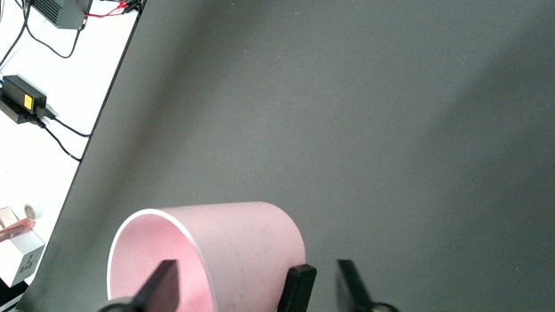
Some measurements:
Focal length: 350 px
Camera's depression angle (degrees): 63
